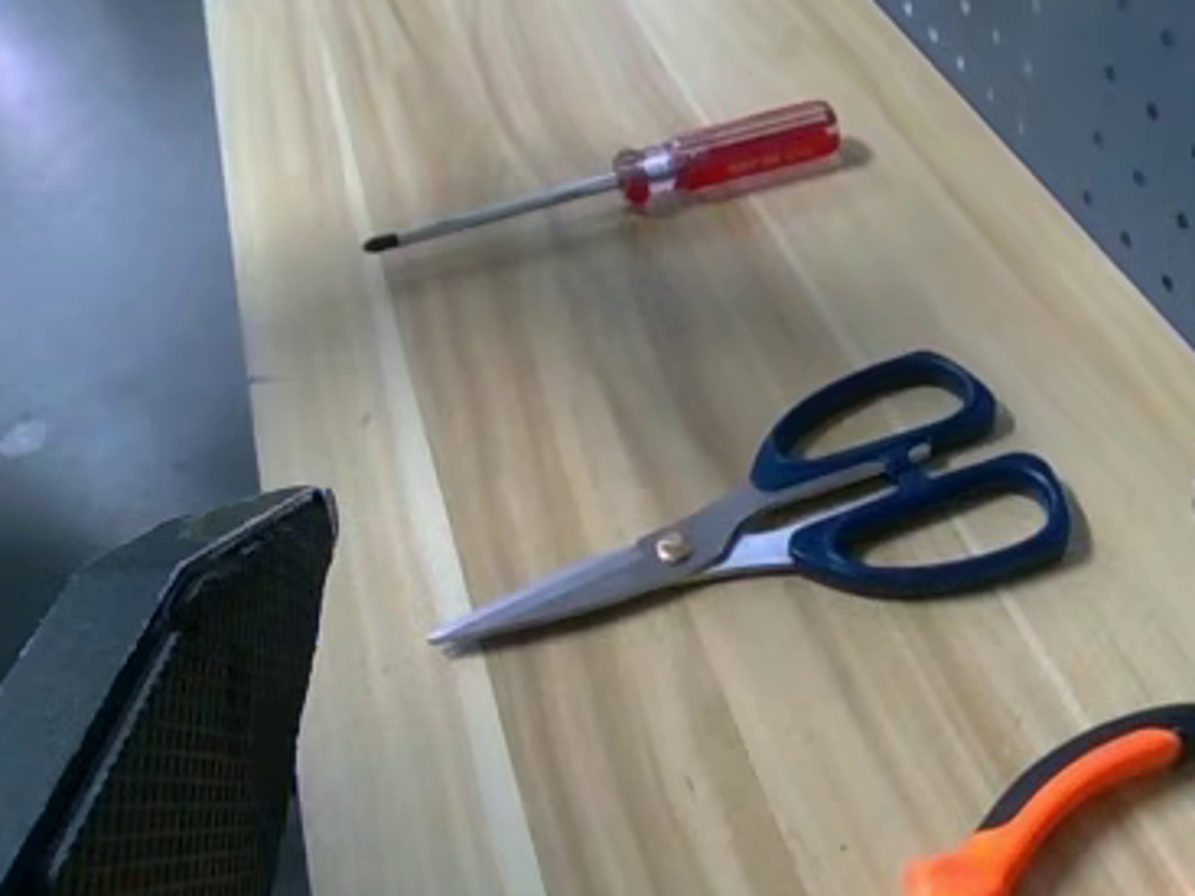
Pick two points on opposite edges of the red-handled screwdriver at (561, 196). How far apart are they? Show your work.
Actual size ≈ 18.5 cm
Edge pixels: (365, 247), (838, 125)
Size in pixels = √((838 - 365)² + (247 - 125)²) = 488 px
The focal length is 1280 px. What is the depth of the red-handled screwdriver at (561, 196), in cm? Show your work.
Depth = focal length · actual size / size in pixels = 1280 · 18.5 / 488 = 48.5 cm
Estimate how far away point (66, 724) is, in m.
0.065
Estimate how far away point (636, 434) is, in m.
0.403
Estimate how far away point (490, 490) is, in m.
0.393
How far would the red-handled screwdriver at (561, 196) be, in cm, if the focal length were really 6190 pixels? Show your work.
Depth = focal length · actual size / size in pixels = 6190 · 18.5 / 488 = 234.7 cm
